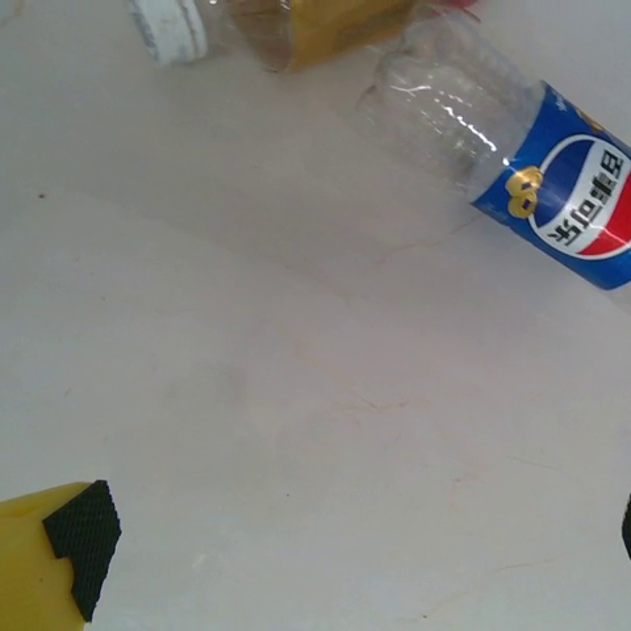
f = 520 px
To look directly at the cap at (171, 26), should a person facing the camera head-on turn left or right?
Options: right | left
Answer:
right
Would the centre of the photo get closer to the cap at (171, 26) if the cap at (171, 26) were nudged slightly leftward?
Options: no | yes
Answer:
no
